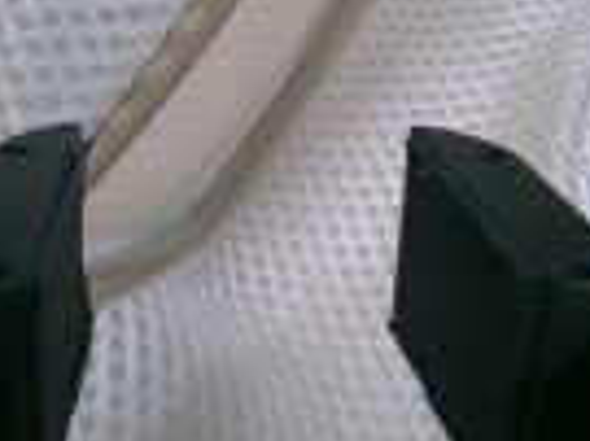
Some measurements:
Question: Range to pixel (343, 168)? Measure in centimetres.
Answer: 18.1 centimetres

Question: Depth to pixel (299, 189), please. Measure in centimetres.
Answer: 17.7 centimetres

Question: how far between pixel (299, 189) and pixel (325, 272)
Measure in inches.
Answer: 0.6 inches

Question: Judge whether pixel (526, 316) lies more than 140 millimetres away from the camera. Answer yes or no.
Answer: no

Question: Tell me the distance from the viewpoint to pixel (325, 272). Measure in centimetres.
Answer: 17.3 centimetres

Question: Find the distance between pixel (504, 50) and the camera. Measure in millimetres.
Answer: 205 millimetres

